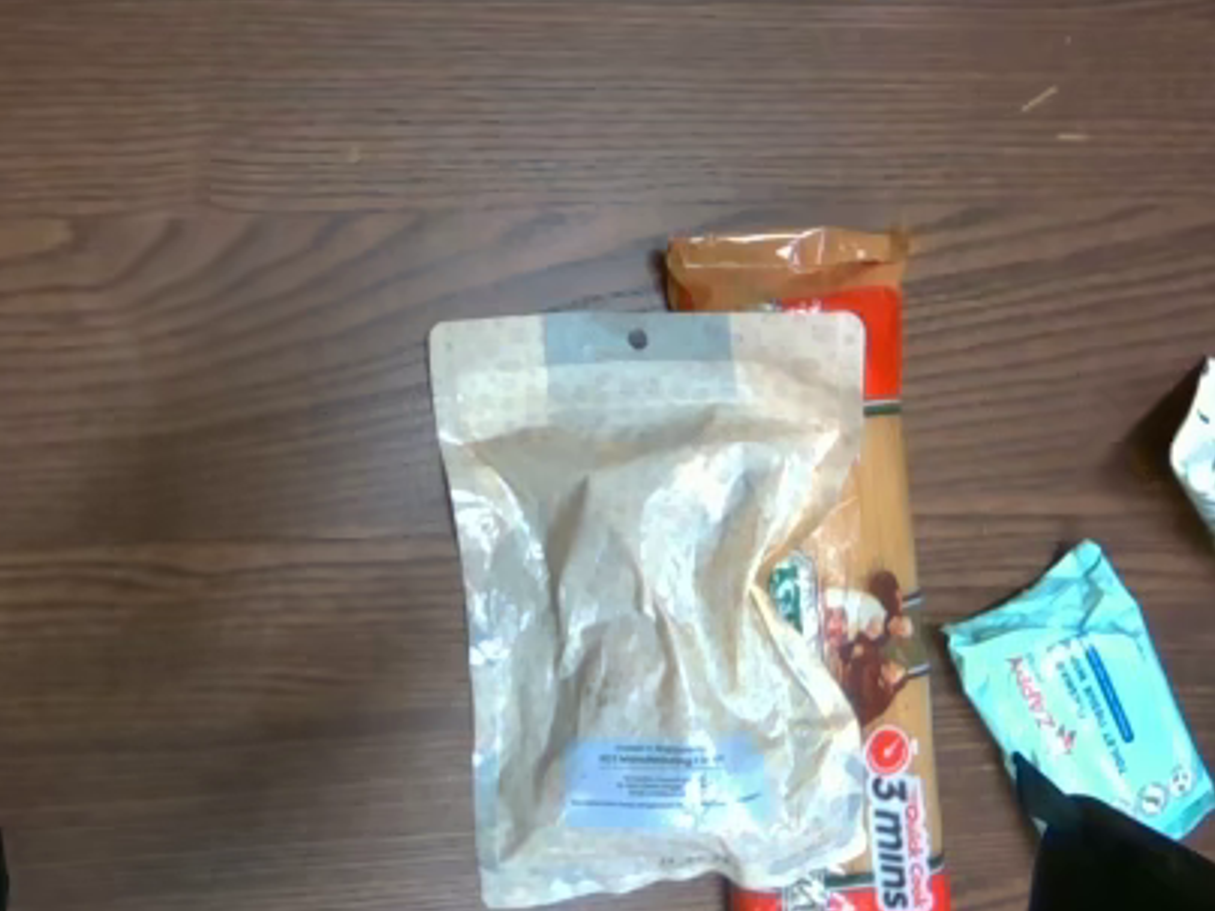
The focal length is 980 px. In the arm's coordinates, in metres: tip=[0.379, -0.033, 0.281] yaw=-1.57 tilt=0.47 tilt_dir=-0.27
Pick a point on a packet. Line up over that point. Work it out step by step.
Packet: at (1057, 662)
Spot straight below the gripper: (402, 584)
Error right in the image: about 0.264 m
Error up in the image: about -0.030 m
Image right, in the arm's axes = (cos(yaw), sin(yaw)) = (cos(-1.57), sin(-1.57)) = (0.001, -1.000)
Image up, in the arm's axes = (-sin(yaw), cos(yaw)) = (1.000, 0.001)
Move = error right * image right + error up * image up = 0.264 * (0.001, -1.000) + (-0.030) * (1.000, 0.001) = (-0.030, -0.264) m
Target = tip + move = (0.379, -0.033) + (-0.030, -0.264) = (0.349, -0.297) m
Length of the move = sqrt((-0.030)^2 + (-0.264)^2) = 0.266 m
Lined up already (within 0.02 m)? 0.266 >= 0.02, so no
